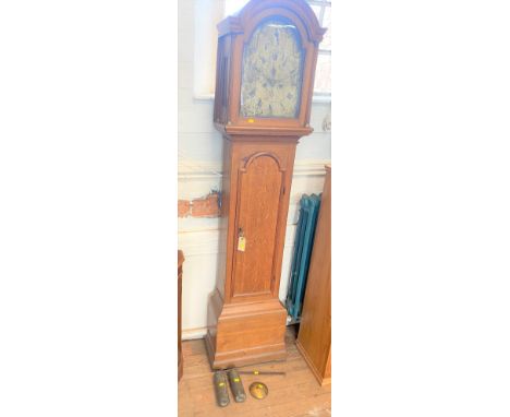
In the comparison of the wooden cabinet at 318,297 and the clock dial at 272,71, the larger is the wooden cabinet.
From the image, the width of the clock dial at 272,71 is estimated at 0.27 meters.
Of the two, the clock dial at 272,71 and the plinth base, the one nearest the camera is the clock dial.
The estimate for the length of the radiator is 0.75 meters.
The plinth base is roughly 0.44 meters across.
